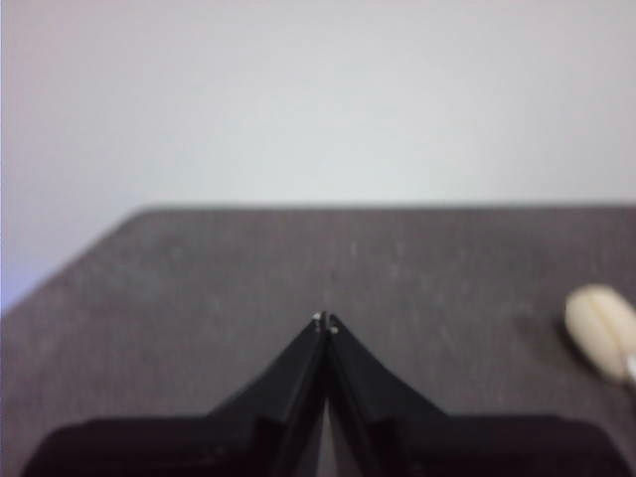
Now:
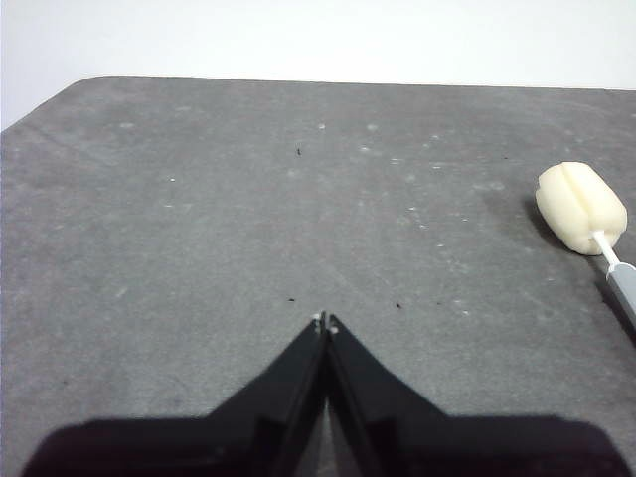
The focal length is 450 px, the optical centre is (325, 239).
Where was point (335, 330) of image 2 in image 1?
on the gripper
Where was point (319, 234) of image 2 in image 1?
hidden
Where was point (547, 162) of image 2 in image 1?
[575, 282]
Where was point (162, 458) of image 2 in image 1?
on the gripper
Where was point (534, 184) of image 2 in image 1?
[562, 306]
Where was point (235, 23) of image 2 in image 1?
[276, 160]
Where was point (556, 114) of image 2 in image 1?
[582, 234]
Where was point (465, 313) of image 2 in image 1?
hidden
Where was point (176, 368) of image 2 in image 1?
out of view
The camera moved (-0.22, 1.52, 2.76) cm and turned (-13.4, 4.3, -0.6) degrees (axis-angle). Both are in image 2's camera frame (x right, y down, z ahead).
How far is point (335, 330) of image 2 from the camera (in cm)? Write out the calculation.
Same point in image 1: it moves with the camera, so can't triangulate
Estimated depth ≈ 11.9 cm
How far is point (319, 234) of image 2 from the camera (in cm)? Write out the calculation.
Same point in image 1: hidden, so can't triangulate
Estimated depth ≈ 37.2 cm
